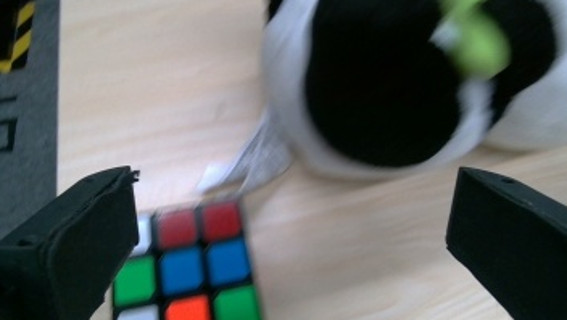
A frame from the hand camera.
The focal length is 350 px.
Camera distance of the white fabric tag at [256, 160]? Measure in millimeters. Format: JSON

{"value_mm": 216}

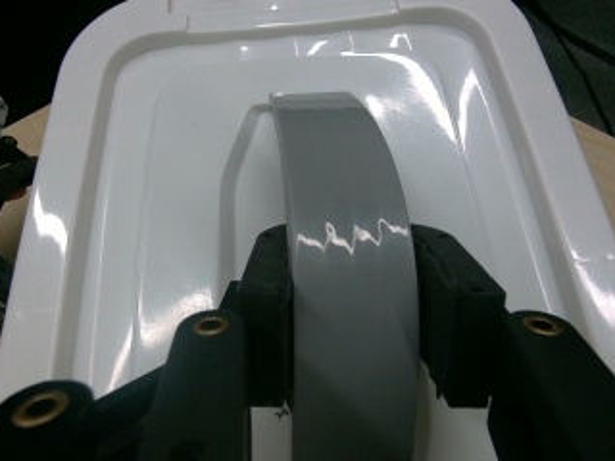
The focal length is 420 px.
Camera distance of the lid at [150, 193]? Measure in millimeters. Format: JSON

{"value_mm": 136}

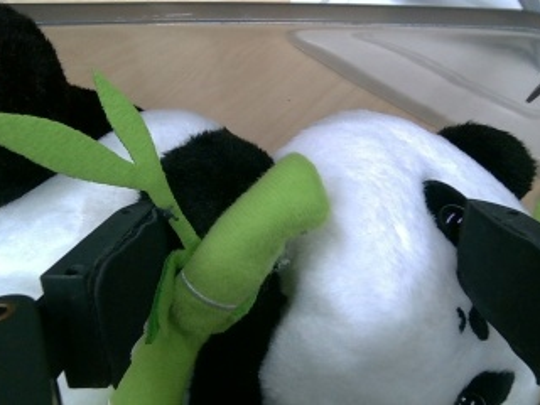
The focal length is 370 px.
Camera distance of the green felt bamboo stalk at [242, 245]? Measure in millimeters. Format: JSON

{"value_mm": 81}

